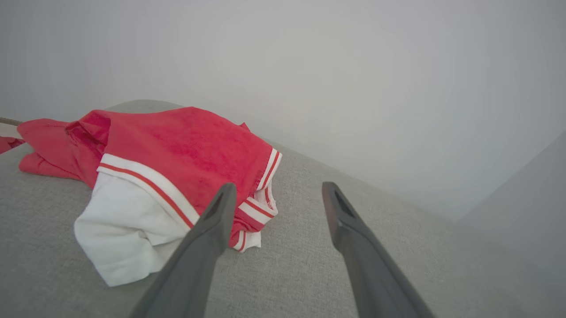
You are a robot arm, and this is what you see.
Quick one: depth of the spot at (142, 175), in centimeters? 17.2 cm
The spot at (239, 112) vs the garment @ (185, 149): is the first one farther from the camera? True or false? true
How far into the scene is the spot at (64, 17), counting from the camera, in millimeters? 491 mm
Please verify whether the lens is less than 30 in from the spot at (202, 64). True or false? true
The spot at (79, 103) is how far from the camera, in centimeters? 61.8 cm
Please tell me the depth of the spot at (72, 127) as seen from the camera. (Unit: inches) 7.8 in
